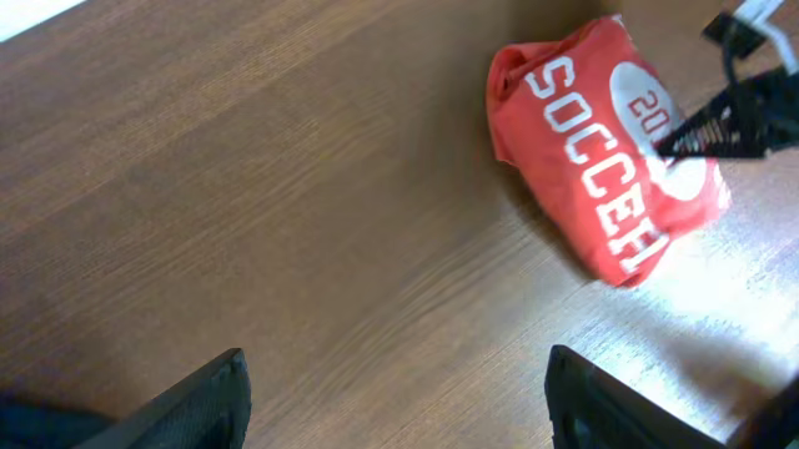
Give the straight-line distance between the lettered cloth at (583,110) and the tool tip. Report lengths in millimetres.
355 millimeters.

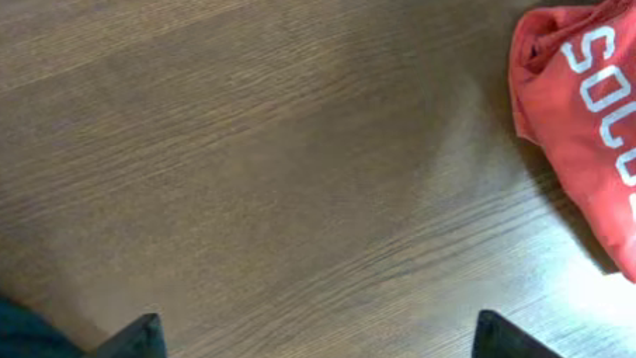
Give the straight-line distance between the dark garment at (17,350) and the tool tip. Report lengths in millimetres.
329 millimeters.

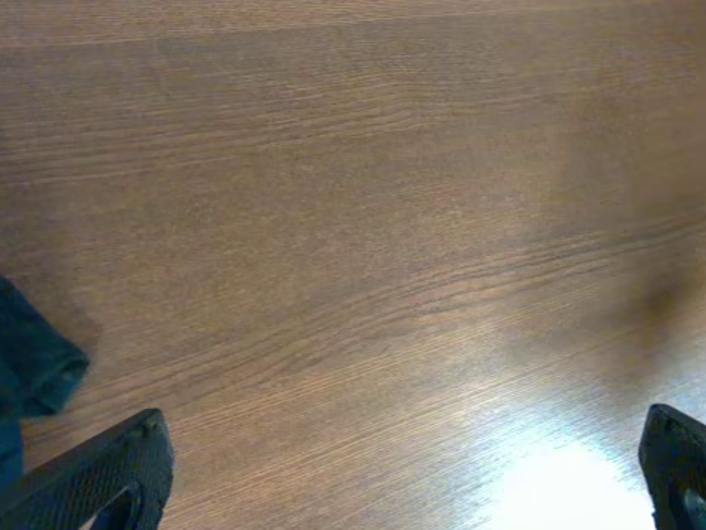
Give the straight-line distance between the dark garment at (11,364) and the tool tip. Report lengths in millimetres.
292 millimeters.

